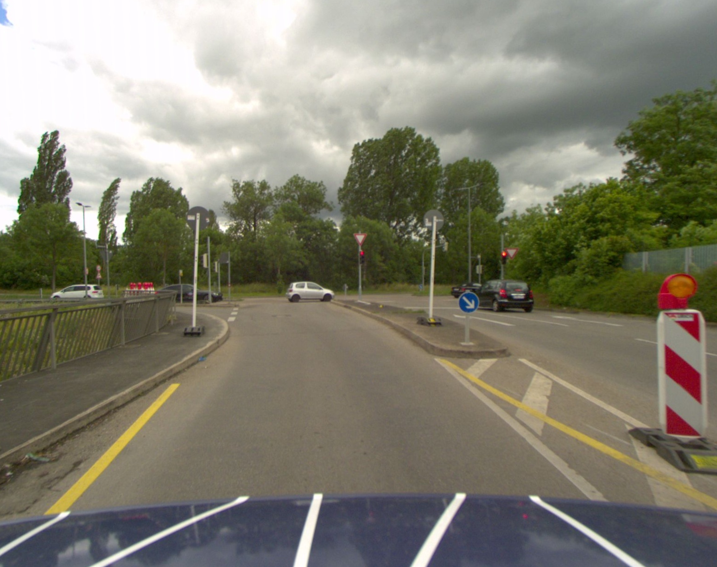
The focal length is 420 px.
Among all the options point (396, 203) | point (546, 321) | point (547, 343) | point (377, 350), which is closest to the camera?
point (377, 350)

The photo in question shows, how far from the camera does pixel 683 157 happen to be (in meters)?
28.9

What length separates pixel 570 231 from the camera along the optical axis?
23.0 metres

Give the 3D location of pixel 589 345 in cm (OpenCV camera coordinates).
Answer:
(458, 126, 905)

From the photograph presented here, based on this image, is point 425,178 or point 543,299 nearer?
point 543,299

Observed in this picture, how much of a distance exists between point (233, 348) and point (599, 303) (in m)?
15.8

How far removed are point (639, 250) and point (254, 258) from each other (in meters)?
41.8

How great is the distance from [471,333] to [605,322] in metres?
6.92

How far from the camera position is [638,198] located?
22.8 m

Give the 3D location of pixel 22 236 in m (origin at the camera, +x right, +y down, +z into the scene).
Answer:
(-35.91, -4.98, 41.39)

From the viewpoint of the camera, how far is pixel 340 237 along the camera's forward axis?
5215cm

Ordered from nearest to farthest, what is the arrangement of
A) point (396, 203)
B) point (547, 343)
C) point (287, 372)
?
point (287, 372), point (547, 343), point (396, 203)

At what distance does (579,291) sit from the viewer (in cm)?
2052

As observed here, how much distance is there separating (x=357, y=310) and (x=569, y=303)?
10318 millimetres

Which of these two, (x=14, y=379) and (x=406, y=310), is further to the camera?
(x=406, y=310)

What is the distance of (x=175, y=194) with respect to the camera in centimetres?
6721

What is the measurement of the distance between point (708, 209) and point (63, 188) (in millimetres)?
91033

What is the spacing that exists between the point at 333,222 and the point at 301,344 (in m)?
48.0

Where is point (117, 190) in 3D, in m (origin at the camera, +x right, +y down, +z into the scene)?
(-39.32, -14.93, 64.51)

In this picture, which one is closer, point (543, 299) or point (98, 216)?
point (543, 299)

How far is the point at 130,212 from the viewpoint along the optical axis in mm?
75525

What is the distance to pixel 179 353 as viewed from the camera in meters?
8.23

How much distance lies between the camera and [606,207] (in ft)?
74.2
